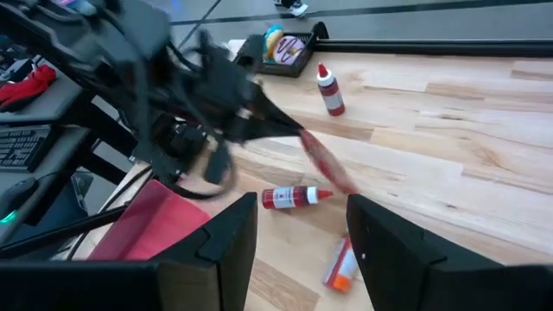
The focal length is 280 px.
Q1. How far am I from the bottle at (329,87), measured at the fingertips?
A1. 0.430 metres

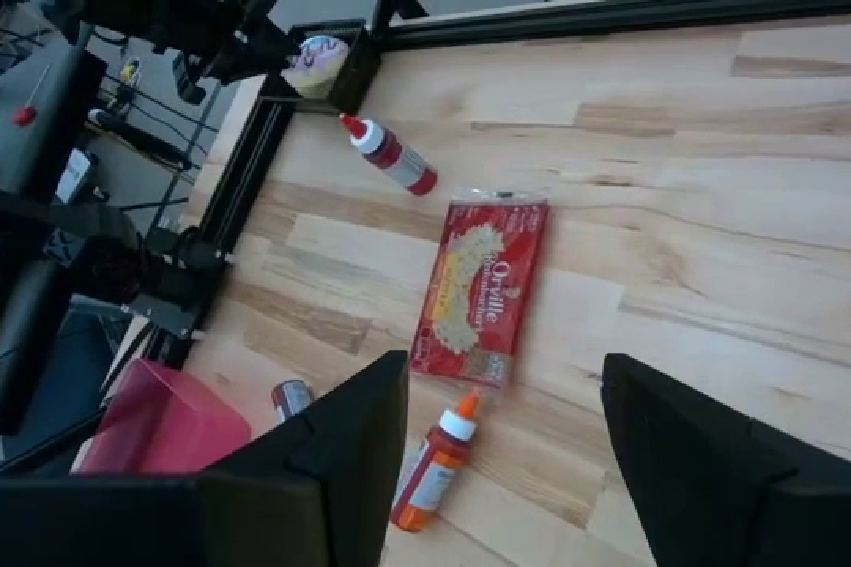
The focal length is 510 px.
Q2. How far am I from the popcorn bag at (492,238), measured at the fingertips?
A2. 0.345 metres

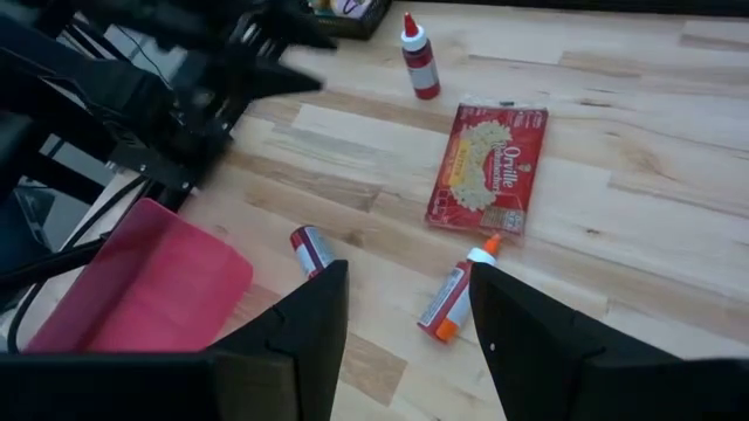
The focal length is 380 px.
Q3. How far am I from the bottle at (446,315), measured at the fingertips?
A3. 0.260 metres

